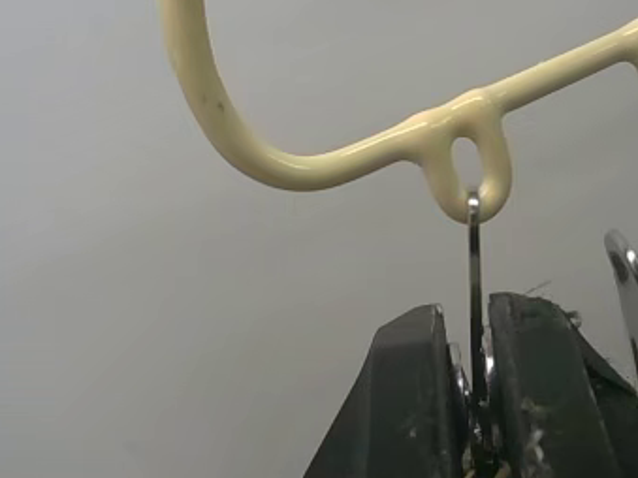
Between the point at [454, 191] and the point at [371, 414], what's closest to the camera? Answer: point at [371, 414]
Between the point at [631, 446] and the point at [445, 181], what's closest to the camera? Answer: point at [631, 446]
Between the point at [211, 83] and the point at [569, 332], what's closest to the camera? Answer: point at [569, 332]
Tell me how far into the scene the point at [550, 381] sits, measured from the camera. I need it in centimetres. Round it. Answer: 7
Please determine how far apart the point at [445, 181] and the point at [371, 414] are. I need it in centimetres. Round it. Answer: 5
